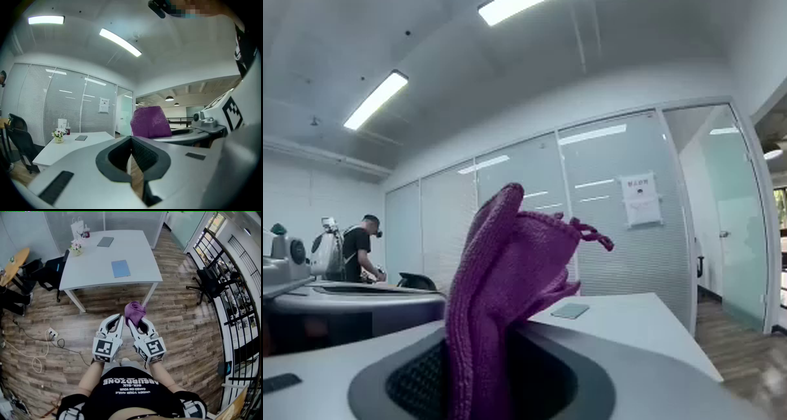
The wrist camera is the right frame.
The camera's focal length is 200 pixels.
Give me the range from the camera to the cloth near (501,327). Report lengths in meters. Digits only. 0.081
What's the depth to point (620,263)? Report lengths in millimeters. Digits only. 1748
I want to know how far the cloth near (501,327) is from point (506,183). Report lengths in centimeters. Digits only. 221.2
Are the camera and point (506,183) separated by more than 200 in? no
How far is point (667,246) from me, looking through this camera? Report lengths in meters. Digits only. 1.623
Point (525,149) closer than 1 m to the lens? no
